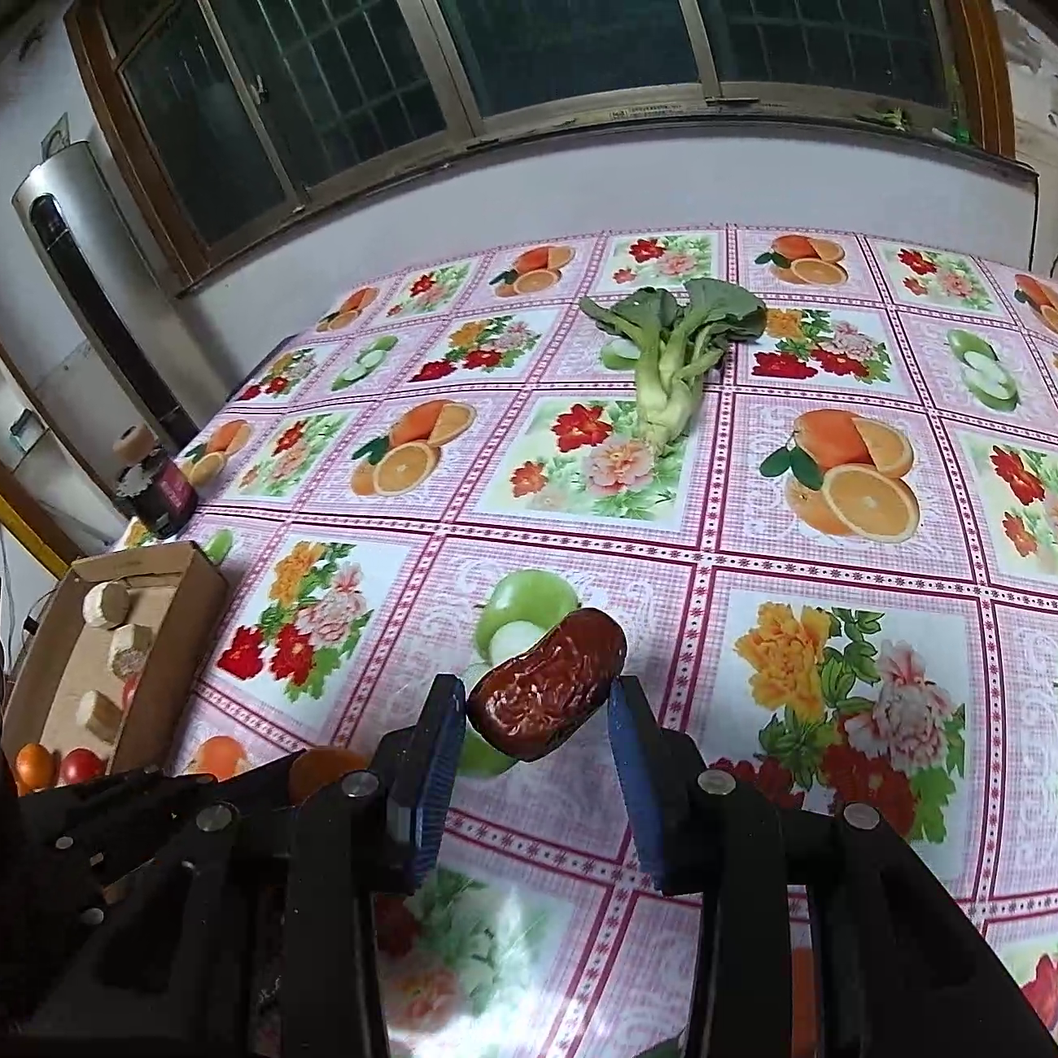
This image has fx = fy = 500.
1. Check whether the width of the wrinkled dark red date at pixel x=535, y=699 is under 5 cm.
Yes.
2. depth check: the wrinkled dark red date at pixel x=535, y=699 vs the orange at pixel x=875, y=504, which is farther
That's the orange.
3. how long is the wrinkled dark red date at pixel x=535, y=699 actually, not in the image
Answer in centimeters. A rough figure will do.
It comes to about 4 cm.
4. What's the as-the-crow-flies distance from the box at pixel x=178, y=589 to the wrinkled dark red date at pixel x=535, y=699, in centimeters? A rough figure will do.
Just about 23 cm.
